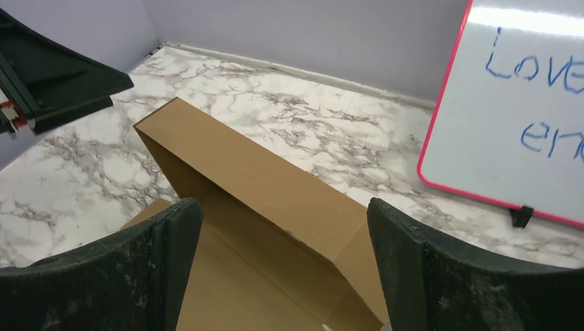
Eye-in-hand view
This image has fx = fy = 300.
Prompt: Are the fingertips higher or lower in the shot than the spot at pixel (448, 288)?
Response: higher

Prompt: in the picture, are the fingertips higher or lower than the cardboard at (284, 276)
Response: higher

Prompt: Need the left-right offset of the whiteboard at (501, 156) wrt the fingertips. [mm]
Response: right 296 millimeters

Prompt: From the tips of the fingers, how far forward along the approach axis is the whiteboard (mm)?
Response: about 195 millimeters

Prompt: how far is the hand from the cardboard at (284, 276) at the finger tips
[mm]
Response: about 275 millimeters

